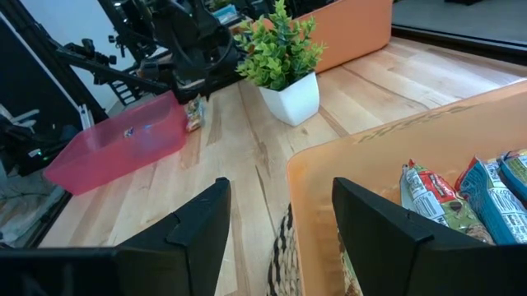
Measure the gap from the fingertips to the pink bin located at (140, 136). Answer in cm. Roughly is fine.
The pink bin located at (140, 136) is 43 cm away.
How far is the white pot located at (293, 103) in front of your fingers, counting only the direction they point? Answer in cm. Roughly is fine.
Still 29 cm.
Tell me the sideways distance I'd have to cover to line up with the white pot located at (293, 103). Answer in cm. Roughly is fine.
3 cm to the right, more or less.
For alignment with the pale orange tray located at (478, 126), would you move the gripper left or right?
I'm going with right.
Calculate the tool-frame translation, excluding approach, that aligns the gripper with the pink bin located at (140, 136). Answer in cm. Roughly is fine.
To center the pink bin located at (140, 136) on the tool axis, the gripper moves 23 cm to the left and 9 cm down.
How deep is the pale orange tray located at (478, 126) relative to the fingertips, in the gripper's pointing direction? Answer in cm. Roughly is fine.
11 cm or so.
